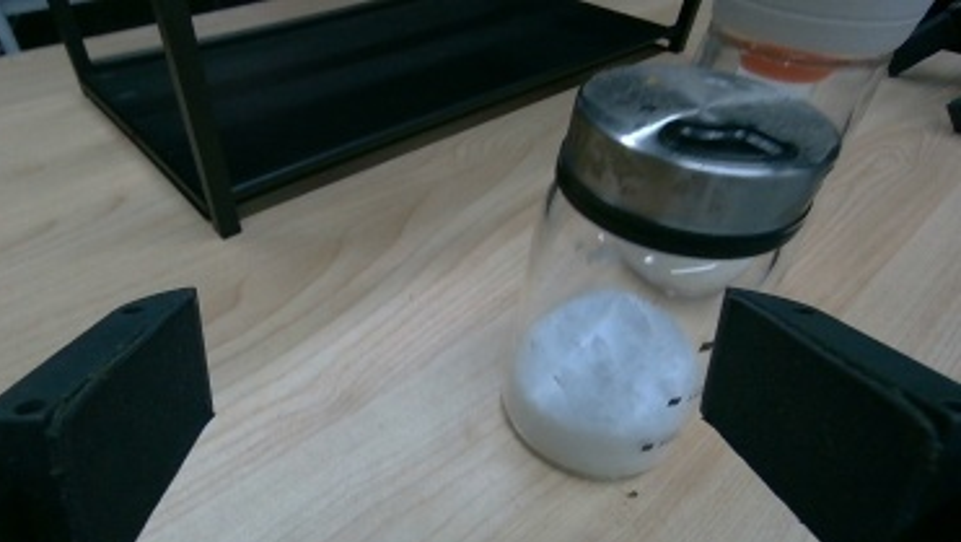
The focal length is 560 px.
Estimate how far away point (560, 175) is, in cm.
11.8
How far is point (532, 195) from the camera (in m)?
0.261
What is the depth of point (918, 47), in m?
0.401
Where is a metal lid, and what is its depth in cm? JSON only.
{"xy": [700, 154], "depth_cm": 9.7}
